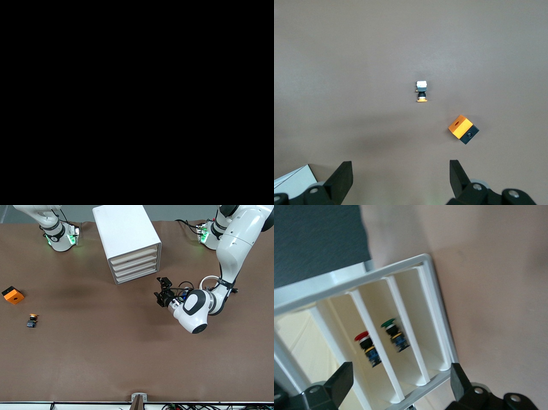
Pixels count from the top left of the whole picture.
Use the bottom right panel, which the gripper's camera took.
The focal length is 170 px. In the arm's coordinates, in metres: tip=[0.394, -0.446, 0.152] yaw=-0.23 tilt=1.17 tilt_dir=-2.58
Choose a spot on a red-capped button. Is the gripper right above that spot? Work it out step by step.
Red-capped button: pixel (365, 348)
Going straight down, the gripper lands at: (505, 311)
Offset right in the image ≈ -0.152 m
Offset up in the image ≈ -0.155 m
Image right, in the arm's axes = (cos(yaw), sin(yaw)) = (cos(-0.23), sin(-0.23)) = (0.974, -0.228)
Image up, in the arm's axes = (-sin(yaw), cos(yaw)) = (0.228, 0.974)
Move = offset right × image right + offset up × image up = -0.152 × (0.974, -0.228) + (-0.155) × (0.228, 0.974) = (-0.183, -0.116) m
Target = tip + move = (0.394, -0.446) + (-0.183, -0.116) = (0.211, -0.562) m
Length of the move = √((-0.183)² + (-0.116)²) = 0.217 m
Lined up (within 0.02 m)? 0.217 ≥ 0.02, so no
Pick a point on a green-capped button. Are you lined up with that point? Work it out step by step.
Green-capped button: pixel (394, 335)
Going straight down, the gripper lands at: (505, 311)
Offset right in the image ≈ -0.152 m
Offset up in the image ≈ -0.161 m
Image right, in the arm's axes = (cos(yaw), sin(yaw)) = (cos(-0.23), sin(-0.23)) = (0.974, -0.228)
Image up, in the arm's axes = (-sin(yaw), cos(yaw)) = (0.228, 0.974)
Move = offset right × image right + offset up × image up = -0.152 × (0.974, -0.228) + (-0.161) × (0.228, 0.974) = (-0.185, -0.122) m
Target = tip + move = (0.394, -0.446) + (-0.185, -0.122) = (0.209, -0.568) m
Length of the move = √((-0.185)² + (-0.122)²) = 0.222 m
Lined up (within 0.02 m)? 0.222 ≥ 0.02, so no
